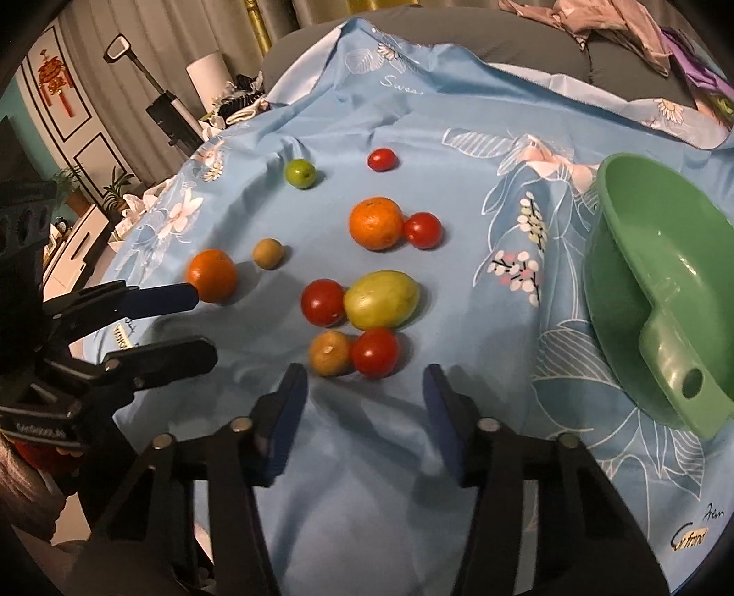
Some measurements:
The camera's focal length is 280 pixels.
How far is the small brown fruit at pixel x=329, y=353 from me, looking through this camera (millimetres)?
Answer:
I'd say 151 millimetres.
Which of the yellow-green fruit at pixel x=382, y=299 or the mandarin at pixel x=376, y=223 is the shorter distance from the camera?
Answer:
The yellow-green fruit is in front.
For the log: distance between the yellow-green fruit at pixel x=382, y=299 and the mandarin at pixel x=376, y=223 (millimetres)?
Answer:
Around 64 millimetres.
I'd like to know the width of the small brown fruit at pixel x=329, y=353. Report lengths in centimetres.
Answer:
About 2.5 centimetres, judging by the image.
